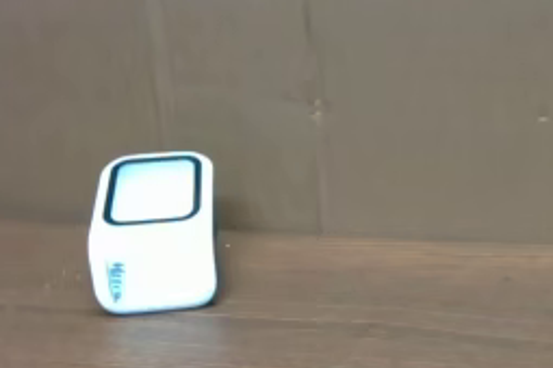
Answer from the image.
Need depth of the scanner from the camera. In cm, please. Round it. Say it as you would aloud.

Fifty-two centimetres

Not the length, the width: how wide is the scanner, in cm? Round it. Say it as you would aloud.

Nine centimetres

